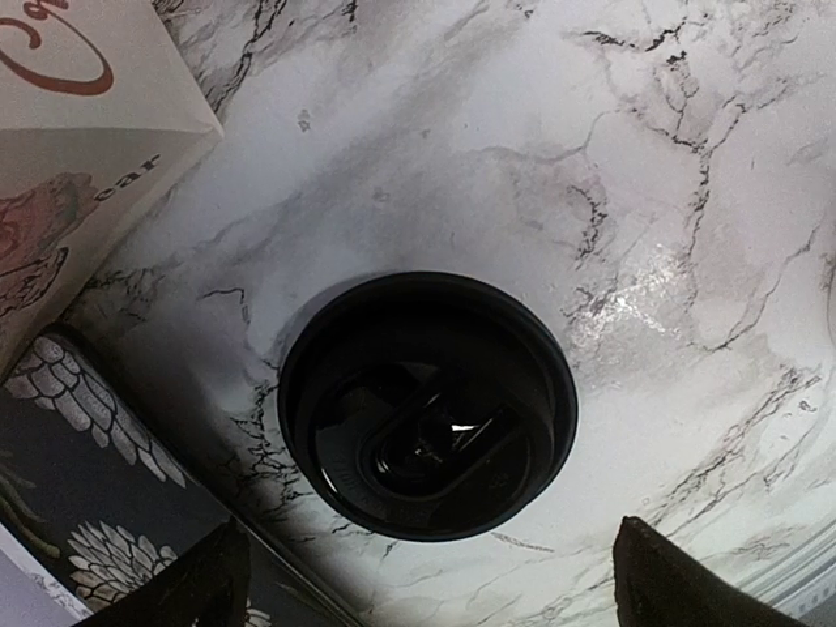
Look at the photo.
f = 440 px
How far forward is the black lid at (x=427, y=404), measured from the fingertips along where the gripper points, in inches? 1.1 in
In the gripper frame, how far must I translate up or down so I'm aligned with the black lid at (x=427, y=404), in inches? up by 0.9 in
